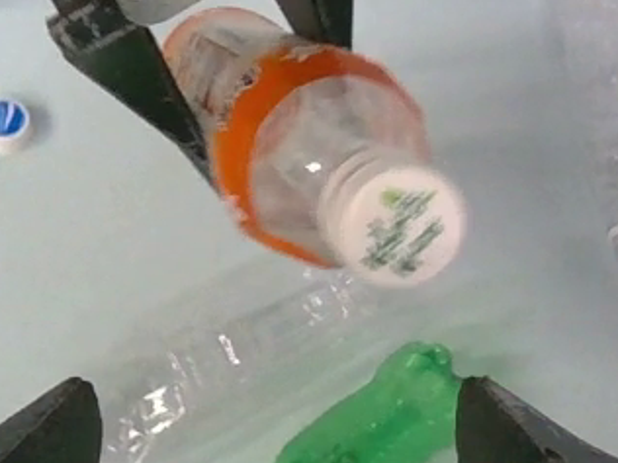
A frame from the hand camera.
farther from viewpoint the green bottle vs the white cap at <390, 206>: green bottle
breadth of the white cap at <390, 206> (millimetres): 34
the white cap at <390, 206> / the green bottle at <354, 456> distance (millimetres): 278
